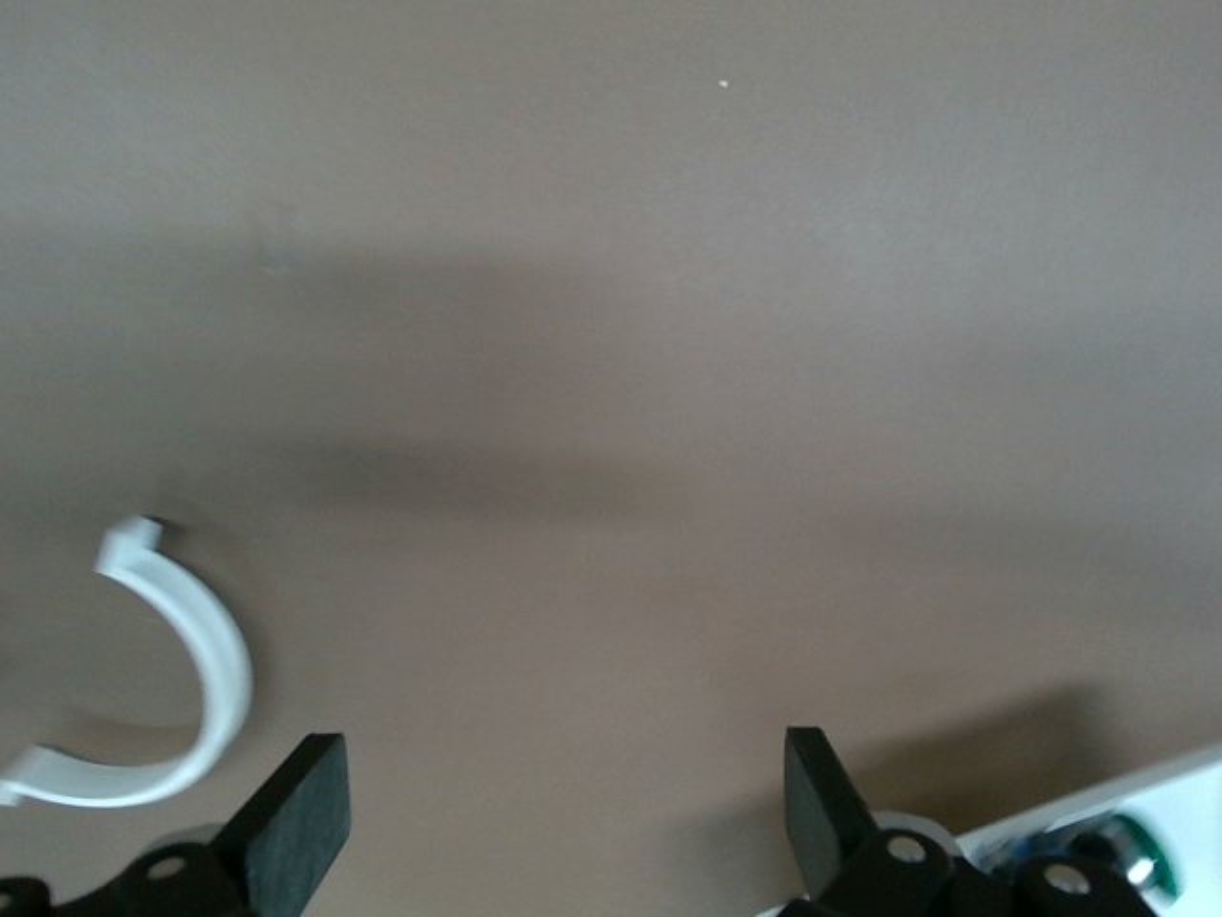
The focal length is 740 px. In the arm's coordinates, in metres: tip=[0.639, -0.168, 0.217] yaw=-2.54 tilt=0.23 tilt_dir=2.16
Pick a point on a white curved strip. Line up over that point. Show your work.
White curved strip: pixel (48, 774)
Going straight down, the gripper lands at: (597, 452)
Offset right in the picture ~ -0.319 m
Offset up in the picture ~ -0.182 m
Picture right, in the arm's axes = (cos(yaw), sin(yaw)) = (cos(-2.54), sin(-2.54)) = (-0.824, -0.566)
Picture up, in the arm's axes = (-sin(yaw), cos(yaw)) = (0.566, -0.824)
Move = offset right * picture right + offset up * picture up = -0.319 * (-0.824, -0.566) + (-0.182) * (0.566, -0.824) = (0.160, 0.331) m
Goal = tip + move = (0.639, -0.168) + (0.160, 0.331) = (0.799, 0.163) m
Distance to move = sqrt(0.160**2 + 0.331**2) = 0.368 m
Lined up before the move (within 0.02 m)? 0.368 >= 0.02, so no
